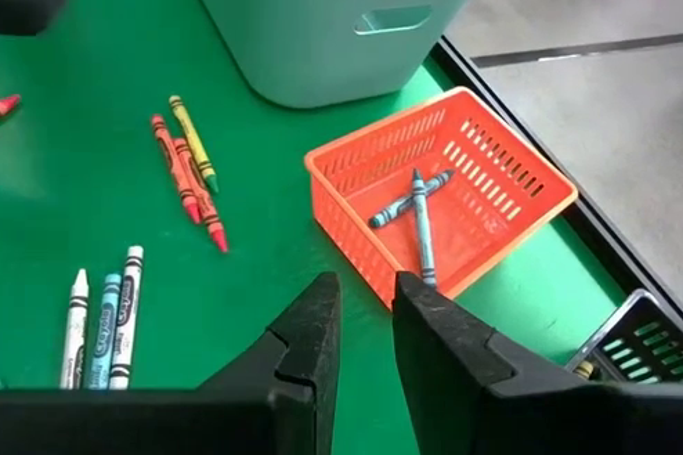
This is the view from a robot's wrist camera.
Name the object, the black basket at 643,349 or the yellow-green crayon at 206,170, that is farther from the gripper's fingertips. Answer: black basket
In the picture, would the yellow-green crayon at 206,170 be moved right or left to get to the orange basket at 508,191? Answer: right
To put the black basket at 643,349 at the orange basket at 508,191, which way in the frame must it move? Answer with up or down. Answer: up
